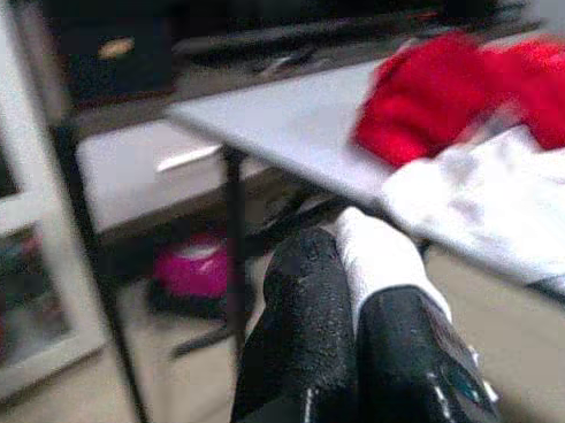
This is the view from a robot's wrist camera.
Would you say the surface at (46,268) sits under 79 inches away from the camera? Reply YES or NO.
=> YES
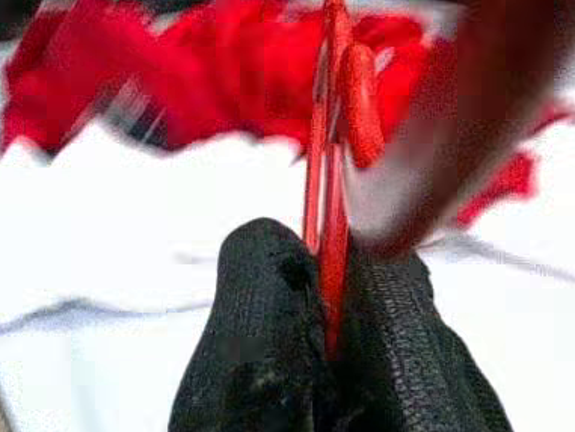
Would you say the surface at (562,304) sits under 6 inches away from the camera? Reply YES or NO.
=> NO
